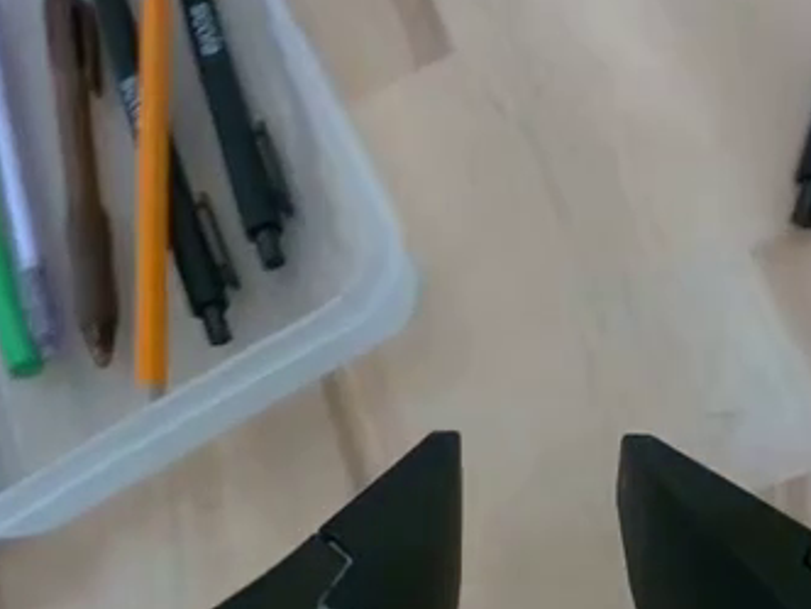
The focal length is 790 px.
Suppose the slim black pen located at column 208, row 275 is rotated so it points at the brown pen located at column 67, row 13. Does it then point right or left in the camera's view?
Left.

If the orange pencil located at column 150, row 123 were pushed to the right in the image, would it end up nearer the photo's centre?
Yes.

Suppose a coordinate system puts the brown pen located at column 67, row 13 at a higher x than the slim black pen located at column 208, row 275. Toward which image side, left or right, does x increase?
Left.

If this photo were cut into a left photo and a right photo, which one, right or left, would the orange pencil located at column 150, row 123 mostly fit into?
Left.

